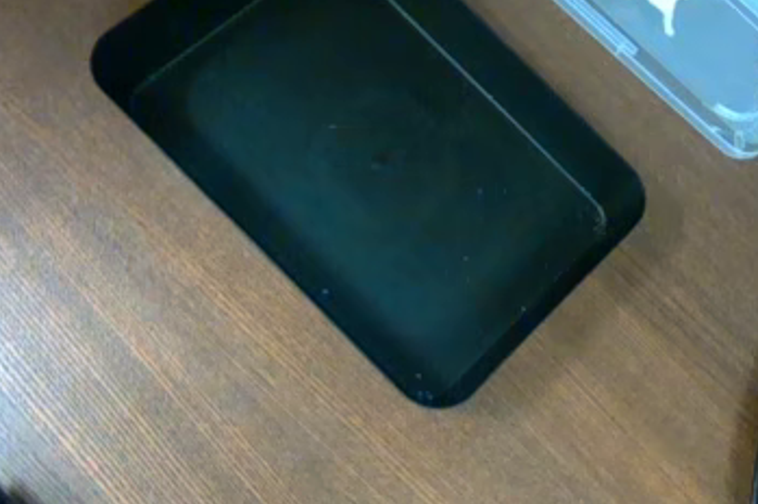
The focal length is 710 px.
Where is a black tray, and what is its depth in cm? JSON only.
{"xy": [424, 187], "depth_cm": 42.1}
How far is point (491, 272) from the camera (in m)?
0.418
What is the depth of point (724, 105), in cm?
46.5
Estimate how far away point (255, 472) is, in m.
0.373
